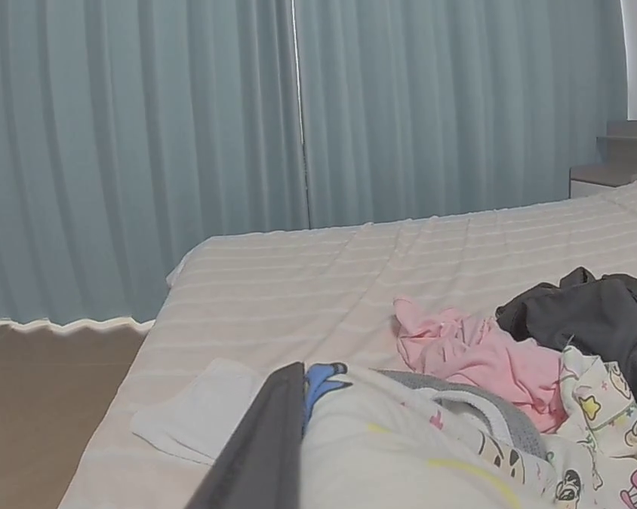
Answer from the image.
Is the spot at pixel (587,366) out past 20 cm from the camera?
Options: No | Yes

Yes

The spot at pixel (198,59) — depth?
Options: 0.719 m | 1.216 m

1.216 m

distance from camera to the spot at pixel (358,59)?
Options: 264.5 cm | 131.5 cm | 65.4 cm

131.5 cm

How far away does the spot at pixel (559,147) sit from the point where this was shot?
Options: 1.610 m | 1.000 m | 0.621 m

1.610 m

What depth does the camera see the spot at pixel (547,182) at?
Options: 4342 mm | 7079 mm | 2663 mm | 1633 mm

1633 mm

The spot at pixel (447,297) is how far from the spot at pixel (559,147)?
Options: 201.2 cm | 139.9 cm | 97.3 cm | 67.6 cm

139.9 cm

